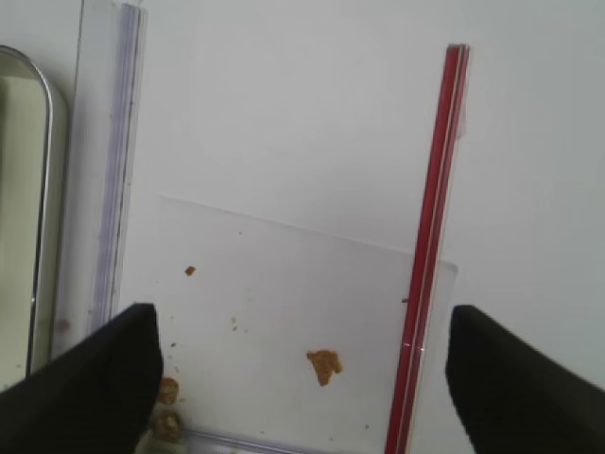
Tell me the distance from the viewpoint to point column 16, row 152. Answer in cm. No need to be exact. Just the number.
Answer: 25
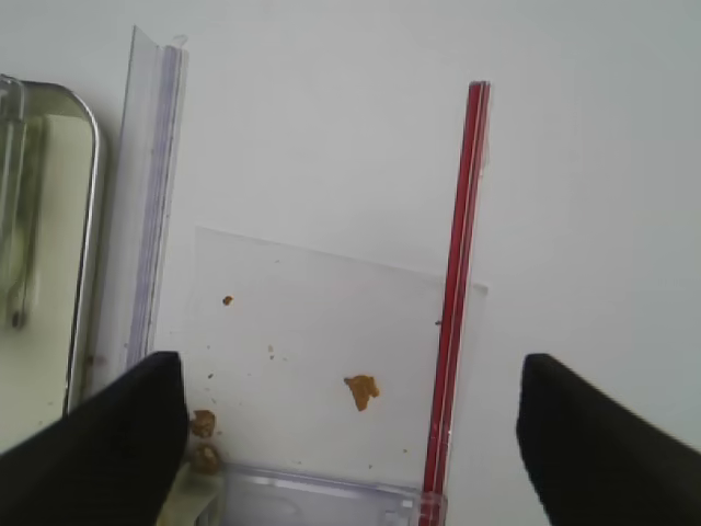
Tell me the distance from the viewpoint to point column 222, row 111. Answer in cm. No need to be exact. Just the number.
Answer: 29
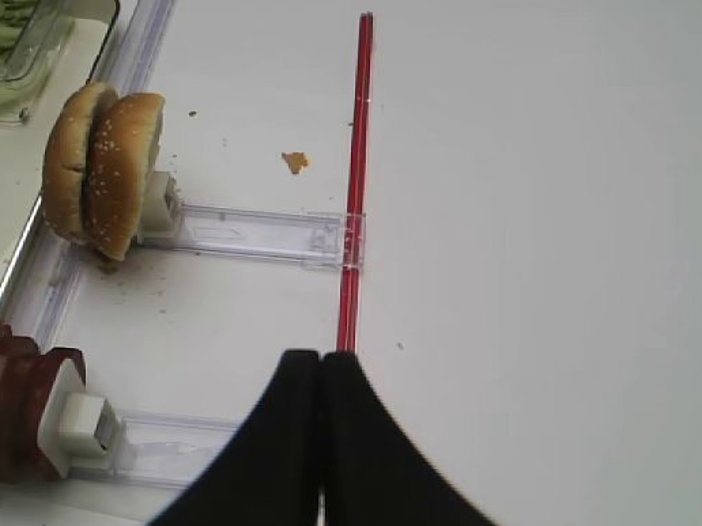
Tell me the distance from the viewpoint to point column 251, row 479. Answer in cm. No need to be exact. Just the number.
Answer: 8
